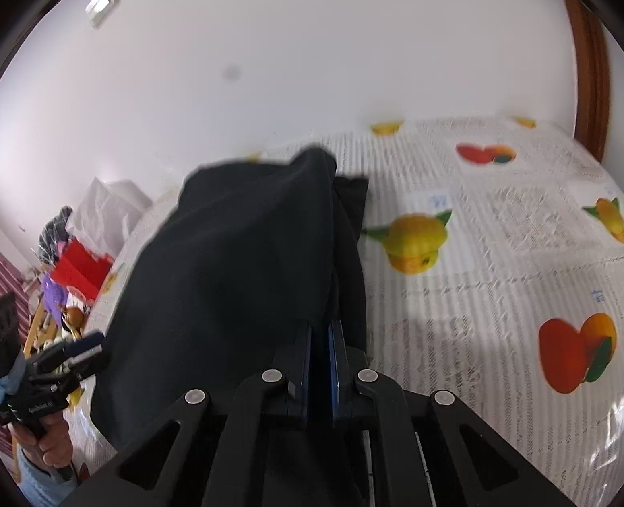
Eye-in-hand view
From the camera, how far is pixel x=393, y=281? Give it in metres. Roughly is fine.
0.17 metres.
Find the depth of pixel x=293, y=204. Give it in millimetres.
153 millimetres.
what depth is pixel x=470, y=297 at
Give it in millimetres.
143 millimetres.
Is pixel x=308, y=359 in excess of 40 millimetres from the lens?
Yes.
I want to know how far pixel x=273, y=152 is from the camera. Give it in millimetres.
403 millimetres.
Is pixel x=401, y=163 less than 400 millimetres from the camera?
Yes.
